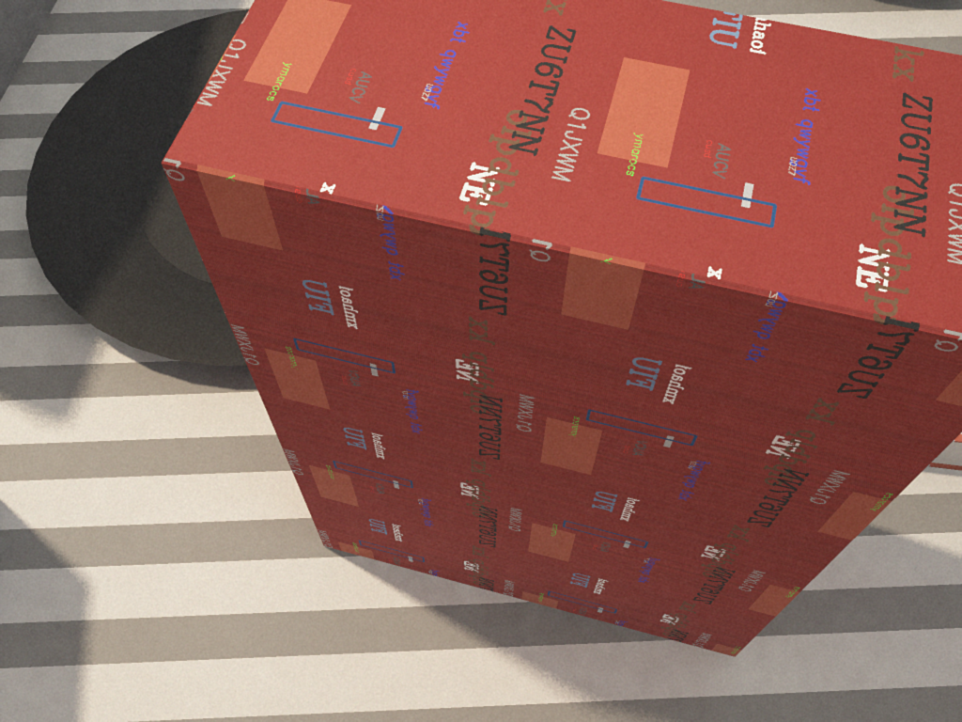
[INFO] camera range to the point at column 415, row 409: 229 mm
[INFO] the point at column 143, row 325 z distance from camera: 380 mm
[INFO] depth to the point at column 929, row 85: 179 mm
